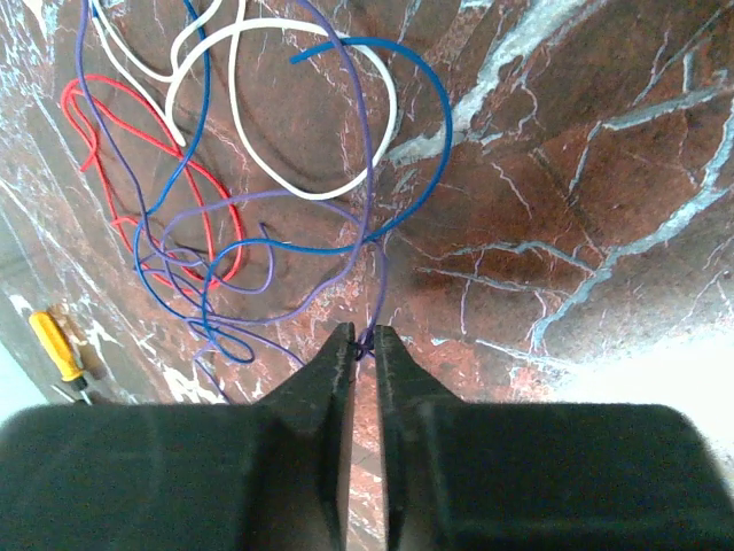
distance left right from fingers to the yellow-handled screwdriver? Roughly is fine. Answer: left 12 inches
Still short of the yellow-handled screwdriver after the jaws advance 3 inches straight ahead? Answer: yes
